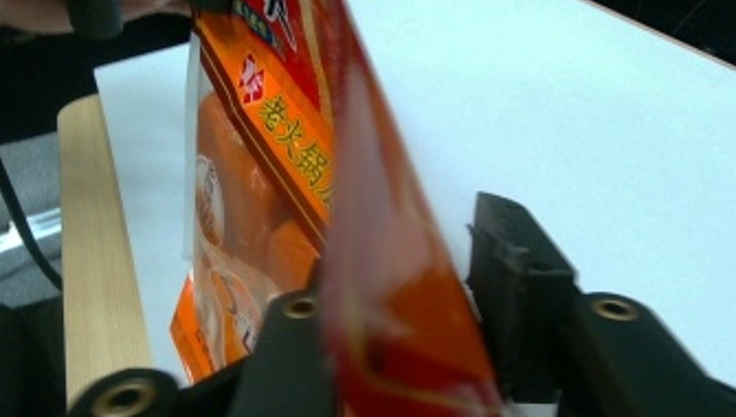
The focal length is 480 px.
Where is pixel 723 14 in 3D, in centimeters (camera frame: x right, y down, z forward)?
(102.5, -56.0, 133.5)

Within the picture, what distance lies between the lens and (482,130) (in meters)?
0.378

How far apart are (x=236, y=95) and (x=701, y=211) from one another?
0.297m

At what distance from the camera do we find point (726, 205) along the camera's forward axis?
30.0 cm

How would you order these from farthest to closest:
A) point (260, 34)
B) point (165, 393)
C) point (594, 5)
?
point (594, 5) → point (260, 34) → point (165, 393)

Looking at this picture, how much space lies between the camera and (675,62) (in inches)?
16.50

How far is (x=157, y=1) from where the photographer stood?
0.226m

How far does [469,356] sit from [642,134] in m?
0.343

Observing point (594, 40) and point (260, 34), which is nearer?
point (260, 34)

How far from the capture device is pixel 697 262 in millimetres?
272

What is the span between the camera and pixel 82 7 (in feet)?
0.764

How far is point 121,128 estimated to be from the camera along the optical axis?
17.02 inches

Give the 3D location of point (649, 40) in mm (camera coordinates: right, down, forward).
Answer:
(271, -162, 449)

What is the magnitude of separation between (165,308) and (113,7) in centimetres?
16.8

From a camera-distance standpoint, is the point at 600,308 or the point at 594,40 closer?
the point at 600,308

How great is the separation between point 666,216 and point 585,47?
0.223 metres

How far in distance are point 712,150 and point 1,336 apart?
20.19 inches

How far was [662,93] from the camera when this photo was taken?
15.31 inches

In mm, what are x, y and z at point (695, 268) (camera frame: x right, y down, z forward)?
(190, 35, 269)

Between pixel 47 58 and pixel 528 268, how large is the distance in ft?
4.328

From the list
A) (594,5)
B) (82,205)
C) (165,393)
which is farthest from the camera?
(594,5)

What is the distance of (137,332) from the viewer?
0.287 meters

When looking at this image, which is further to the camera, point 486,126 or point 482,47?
point 482,47
